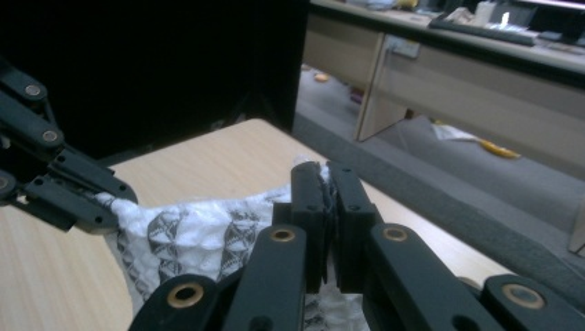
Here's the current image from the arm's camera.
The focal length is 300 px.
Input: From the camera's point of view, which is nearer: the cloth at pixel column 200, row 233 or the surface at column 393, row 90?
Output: the cloth at pixel column 200, row 233
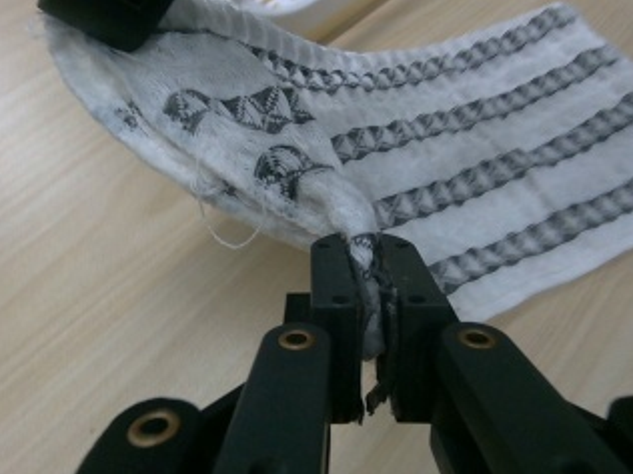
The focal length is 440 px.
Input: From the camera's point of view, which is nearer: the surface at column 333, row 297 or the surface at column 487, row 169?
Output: the surface at column 333, row 297
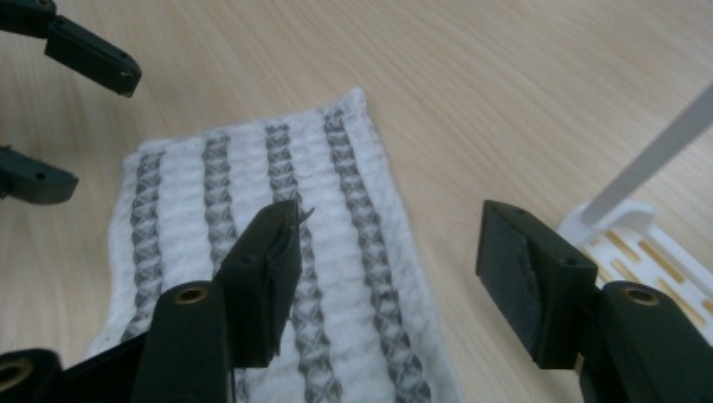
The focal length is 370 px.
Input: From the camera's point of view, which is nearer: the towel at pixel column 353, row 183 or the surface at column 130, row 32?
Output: the towel at pixel column 353, row 183
